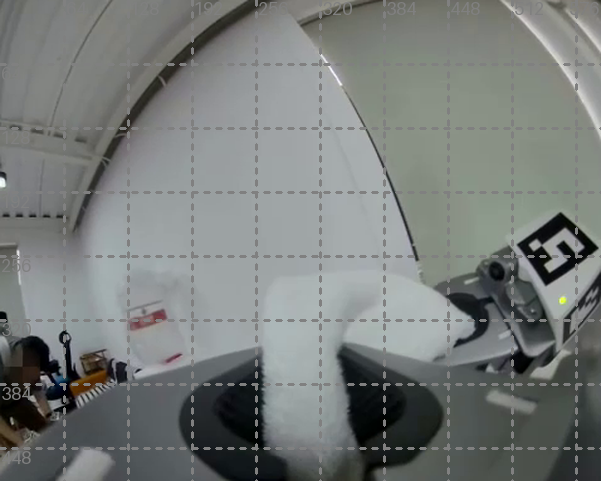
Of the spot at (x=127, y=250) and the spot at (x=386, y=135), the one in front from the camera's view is the spot at (x=386, y=135).
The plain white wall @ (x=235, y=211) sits 72 cm from the camera.
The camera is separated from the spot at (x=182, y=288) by 84 cm.
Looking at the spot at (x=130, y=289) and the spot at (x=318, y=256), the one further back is the spot at (x=130, y=289).
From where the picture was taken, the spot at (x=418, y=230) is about 62 cm away.
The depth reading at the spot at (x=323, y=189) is 59 cm.
